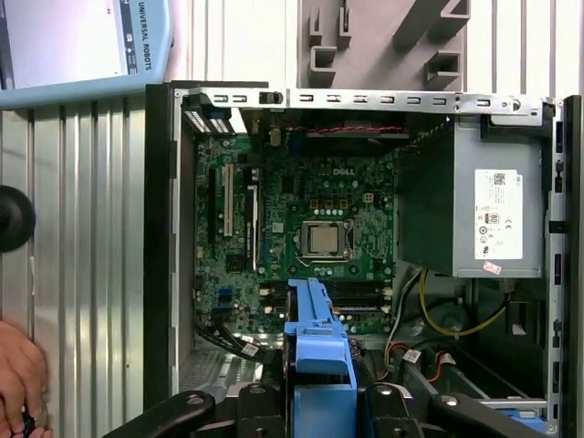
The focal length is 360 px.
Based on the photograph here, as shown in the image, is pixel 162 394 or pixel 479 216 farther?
pixel 479 216

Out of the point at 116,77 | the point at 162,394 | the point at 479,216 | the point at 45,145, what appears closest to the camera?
the point at 162,394

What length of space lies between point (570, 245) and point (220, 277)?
35.5 cm

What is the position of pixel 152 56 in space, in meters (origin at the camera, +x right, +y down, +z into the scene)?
(-0.162, -0.194, 0.415)

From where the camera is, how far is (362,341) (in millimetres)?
453

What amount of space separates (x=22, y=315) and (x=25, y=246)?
0.285ft

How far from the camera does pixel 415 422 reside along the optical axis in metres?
0.093

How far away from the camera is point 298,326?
15.5 centimetres

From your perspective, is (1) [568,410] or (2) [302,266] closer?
(1) [568,410]

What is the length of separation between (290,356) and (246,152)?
0.342 m

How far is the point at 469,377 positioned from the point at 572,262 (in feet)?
0.511

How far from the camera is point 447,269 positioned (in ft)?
1.049

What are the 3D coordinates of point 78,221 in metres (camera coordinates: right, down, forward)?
(-0.271, -0.002, 0.455)

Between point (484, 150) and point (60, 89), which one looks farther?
point (60, 89)

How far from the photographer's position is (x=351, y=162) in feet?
1.470

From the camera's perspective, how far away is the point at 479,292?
44.9 cm

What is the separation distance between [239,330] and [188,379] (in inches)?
3.85

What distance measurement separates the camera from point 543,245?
1.015ft

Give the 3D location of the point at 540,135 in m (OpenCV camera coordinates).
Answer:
(0.211, -0.074, 0.303)

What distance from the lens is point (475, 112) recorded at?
296 mm

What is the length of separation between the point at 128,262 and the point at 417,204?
359 millimetres

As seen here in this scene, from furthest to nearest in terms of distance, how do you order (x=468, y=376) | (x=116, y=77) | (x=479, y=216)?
(x=116, y=77)
(x=468, y=376)
(x=479, y=216)

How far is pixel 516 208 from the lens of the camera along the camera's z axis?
31.0 centimetres
